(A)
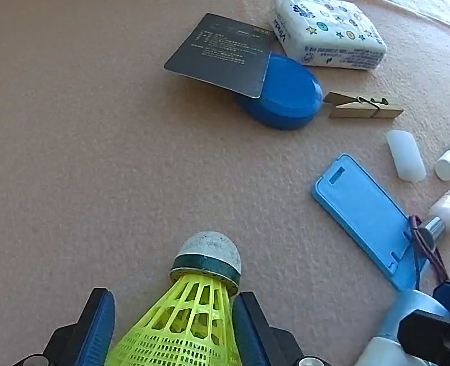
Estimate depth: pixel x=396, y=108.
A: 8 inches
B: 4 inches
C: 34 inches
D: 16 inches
A
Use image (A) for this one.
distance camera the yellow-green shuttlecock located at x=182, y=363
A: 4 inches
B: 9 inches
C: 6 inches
A
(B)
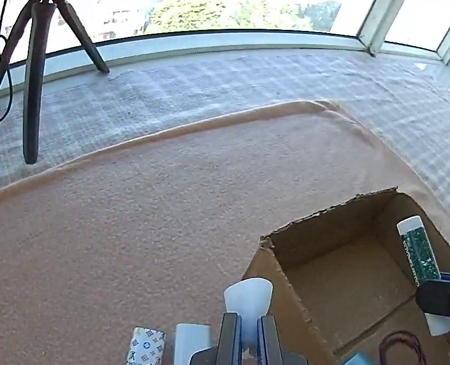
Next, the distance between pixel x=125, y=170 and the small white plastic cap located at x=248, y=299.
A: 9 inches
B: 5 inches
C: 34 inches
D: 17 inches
A
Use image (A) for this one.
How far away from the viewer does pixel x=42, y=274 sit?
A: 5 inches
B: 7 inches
A
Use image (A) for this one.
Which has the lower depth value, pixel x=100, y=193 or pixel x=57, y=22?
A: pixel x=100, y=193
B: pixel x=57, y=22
A
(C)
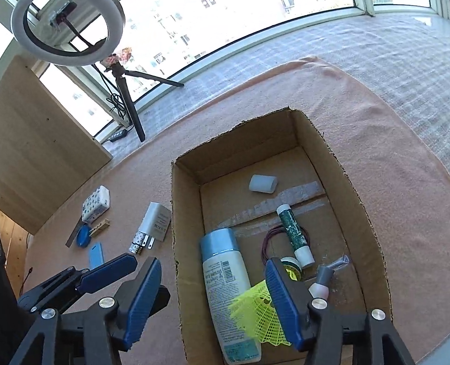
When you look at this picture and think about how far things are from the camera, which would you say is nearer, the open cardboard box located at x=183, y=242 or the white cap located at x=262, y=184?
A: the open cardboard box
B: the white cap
A
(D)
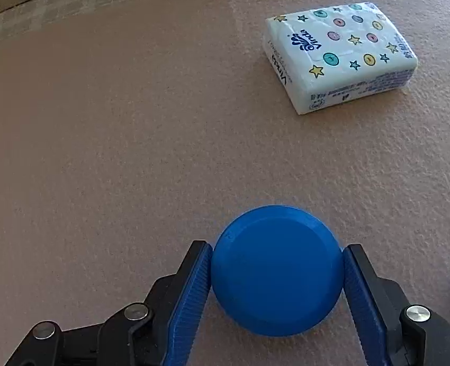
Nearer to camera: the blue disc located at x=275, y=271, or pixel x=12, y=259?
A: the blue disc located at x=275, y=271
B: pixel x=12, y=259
A
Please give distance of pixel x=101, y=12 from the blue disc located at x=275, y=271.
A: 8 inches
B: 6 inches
A
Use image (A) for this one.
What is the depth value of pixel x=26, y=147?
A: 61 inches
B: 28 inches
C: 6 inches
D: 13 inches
C
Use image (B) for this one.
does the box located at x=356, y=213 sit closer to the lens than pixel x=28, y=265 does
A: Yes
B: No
B
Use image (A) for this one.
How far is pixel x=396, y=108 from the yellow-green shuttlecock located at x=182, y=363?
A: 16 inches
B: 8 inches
B
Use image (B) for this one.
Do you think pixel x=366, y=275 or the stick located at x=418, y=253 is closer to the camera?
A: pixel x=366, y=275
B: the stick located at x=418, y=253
B
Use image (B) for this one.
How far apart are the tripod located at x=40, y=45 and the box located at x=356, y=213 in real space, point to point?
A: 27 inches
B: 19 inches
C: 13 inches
C
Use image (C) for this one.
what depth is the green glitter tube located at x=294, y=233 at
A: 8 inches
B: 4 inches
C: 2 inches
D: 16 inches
A
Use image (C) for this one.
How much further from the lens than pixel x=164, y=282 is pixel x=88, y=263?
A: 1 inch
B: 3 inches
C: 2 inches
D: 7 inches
B
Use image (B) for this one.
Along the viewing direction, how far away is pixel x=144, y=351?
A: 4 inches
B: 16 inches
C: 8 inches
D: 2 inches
C
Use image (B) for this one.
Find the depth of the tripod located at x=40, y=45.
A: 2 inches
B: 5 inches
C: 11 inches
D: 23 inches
C
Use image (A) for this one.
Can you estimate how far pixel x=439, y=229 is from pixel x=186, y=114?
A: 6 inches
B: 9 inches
A
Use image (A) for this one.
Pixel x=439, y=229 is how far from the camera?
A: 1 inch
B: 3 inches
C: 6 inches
C
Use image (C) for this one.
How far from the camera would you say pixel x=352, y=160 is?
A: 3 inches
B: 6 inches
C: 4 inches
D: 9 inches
D
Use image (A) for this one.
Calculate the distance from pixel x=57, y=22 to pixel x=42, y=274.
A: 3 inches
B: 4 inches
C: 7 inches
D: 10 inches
C
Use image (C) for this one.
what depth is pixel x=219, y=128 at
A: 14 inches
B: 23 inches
A
